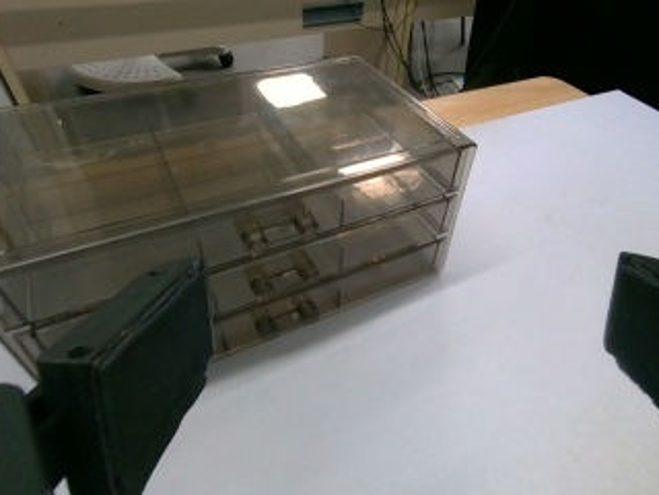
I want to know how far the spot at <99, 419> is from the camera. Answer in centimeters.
6.1 centimeters

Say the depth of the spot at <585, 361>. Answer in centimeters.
26.2 centimeters

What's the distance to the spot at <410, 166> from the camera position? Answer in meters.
0.228 meters

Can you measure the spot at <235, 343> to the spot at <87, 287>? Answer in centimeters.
9.1 centimeters

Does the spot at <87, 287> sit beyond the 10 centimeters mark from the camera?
yes

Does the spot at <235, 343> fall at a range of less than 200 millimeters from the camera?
no

